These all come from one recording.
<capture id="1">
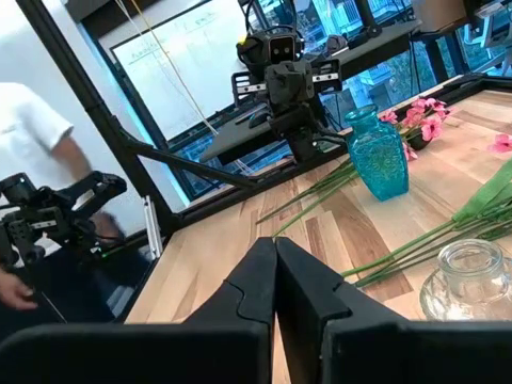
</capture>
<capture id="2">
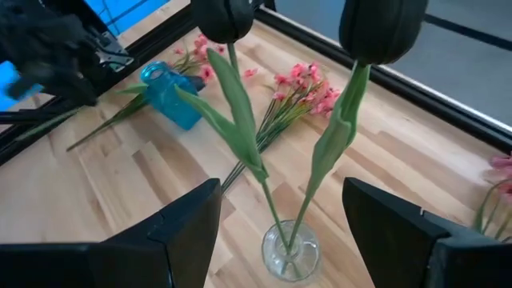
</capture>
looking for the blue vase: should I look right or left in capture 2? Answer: Left
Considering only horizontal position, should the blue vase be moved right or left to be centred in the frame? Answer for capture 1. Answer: Left
